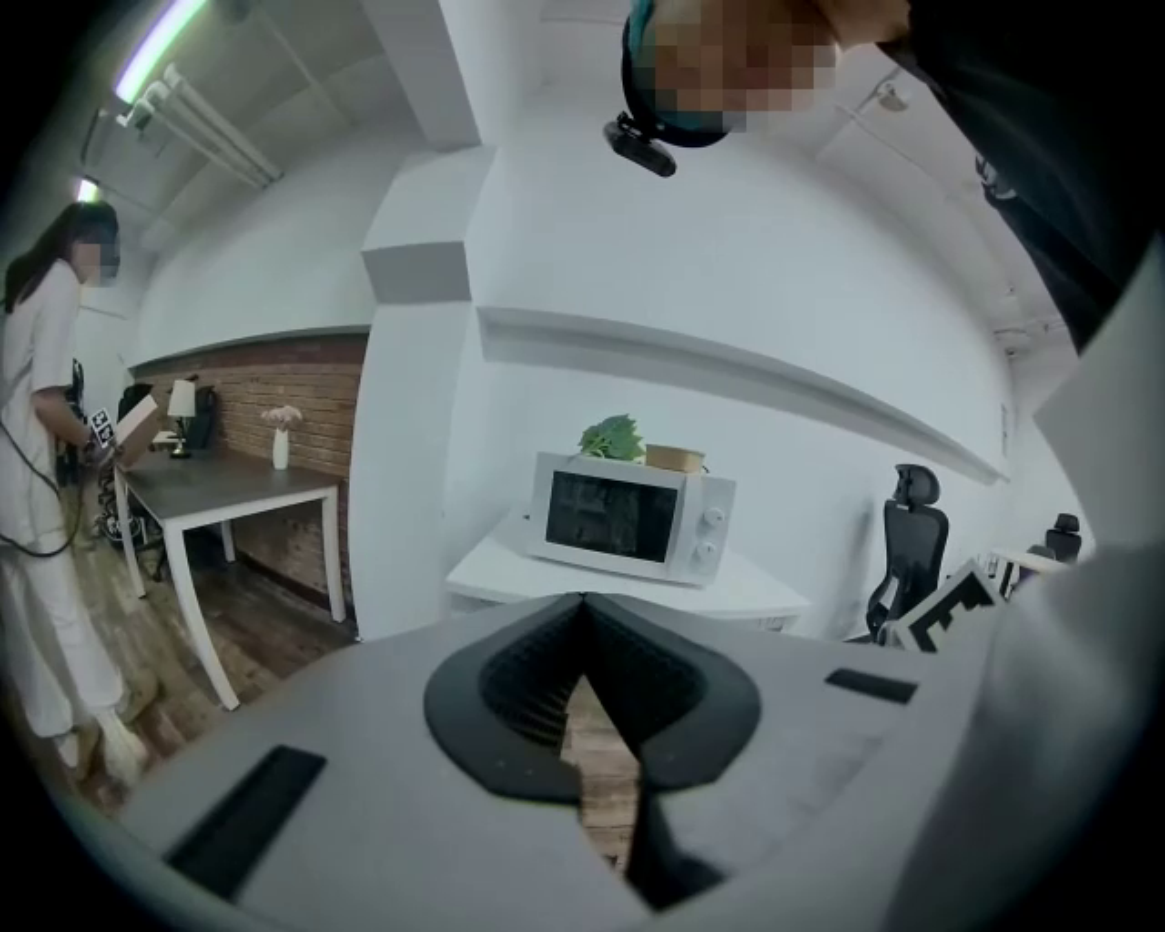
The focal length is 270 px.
Input: Does the microwave near <612, 516> measure less than 48 cm from side to side?
Output: Yep.
Input: What is the length of the microwave near <612, 516> at its widest or tallest, whichever is longer in centimetres? A rough figure will do. Tell me briefly.
Output: 43 cm or so.
Input: Work out how far the microwave near <612, 516> is from the camera's viewpoint. (in centimetres) A rough figure will do. Tell me briefly.
Output: Depth: 58 cm.
